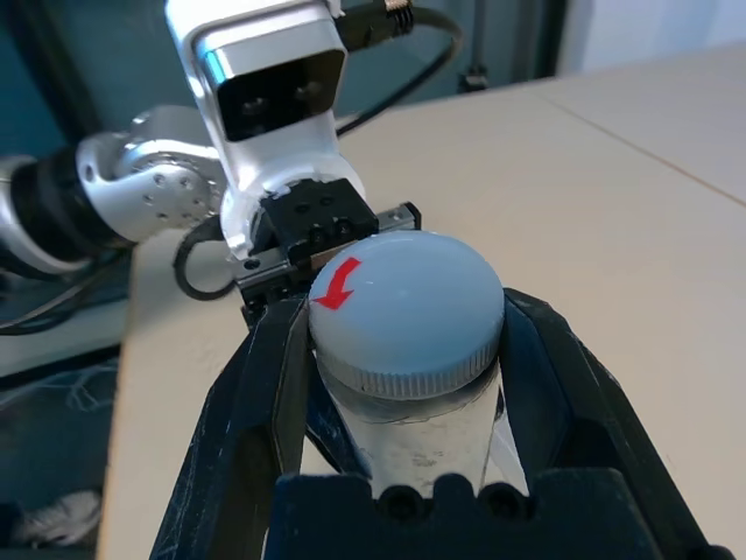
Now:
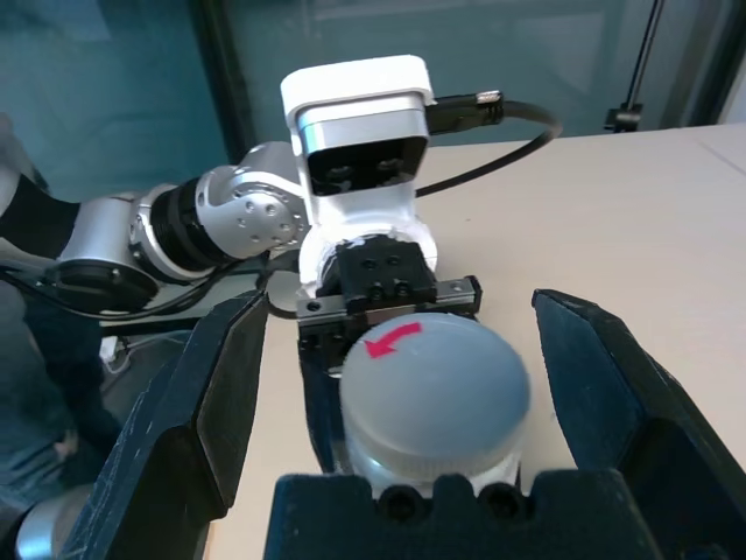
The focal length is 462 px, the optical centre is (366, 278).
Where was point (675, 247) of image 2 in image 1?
[536, 184]
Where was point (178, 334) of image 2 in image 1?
[61, 377]
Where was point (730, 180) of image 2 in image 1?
[568, 122]
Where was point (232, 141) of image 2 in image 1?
hidden
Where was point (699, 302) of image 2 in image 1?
[564, 227]
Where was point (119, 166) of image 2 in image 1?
out of view
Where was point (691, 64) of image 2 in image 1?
[520, 32]
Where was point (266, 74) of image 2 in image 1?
[107, 73]
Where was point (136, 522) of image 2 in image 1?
on the gripper
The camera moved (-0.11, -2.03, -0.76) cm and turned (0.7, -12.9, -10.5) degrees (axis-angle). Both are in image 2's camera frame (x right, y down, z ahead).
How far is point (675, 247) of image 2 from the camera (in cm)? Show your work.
In image 1: (536, 184)
Lens distortion: small
Corrected for the turn = (536, 184) rotated by (-0.7, 12.9, 10.5) degrees = (683, 225)
Shift in y = 225 - 247 = -22 px
Pixels from centre = 225 - 278 = -53 px
Depth = (focal length * move down - pixels from centre * move ahead) / shift = (462 * (-2.03) - (-53) * (-0.76)) / (-22) = (-937.86 - 40.28) / (-22) = -978.14 / (-22) = 44.5 cm
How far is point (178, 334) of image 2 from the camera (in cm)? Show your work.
In image 1: (61, 377)
Lens distortion: small
Corrected for the turn = (61, 377) rotated by (-0.7, 12.9, 10.5) degrees = (181, 329)
Shift in y = 329 - 334 = -5 px, too small to triangulate
Depth: about 142.1 cm
